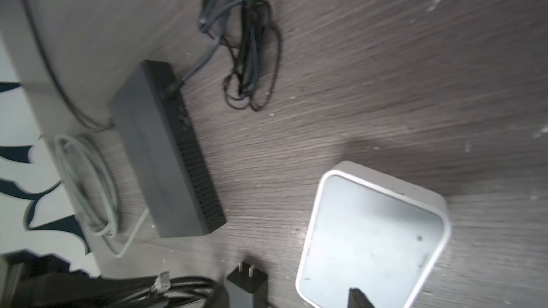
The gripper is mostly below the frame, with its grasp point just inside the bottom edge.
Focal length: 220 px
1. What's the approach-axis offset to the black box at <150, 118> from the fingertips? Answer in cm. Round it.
The black box at <150, 118>: 15 centimetres.
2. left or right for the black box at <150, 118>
Left!
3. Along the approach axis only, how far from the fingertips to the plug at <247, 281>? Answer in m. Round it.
Roughly 0.08 metres ahead of the tips.
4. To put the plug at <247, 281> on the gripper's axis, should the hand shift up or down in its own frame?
The gripper should go down.
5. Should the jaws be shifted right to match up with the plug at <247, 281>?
No
